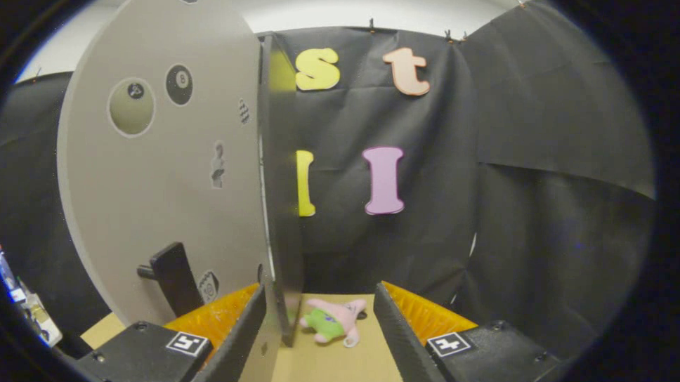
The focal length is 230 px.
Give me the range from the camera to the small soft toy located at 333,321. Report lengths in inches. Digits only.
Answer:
22.4
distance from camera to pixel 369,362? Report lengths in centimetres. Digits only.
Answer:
46.3
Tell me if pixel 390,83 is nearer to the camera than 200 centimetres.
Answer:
yes
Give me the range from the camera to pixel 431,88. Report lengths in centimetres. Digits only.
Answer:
79.0
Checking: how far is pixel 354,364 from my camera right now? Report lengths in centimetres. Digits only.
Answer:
45.6
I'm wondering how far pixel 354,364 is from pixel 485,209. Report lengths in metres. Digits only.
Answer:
0.824
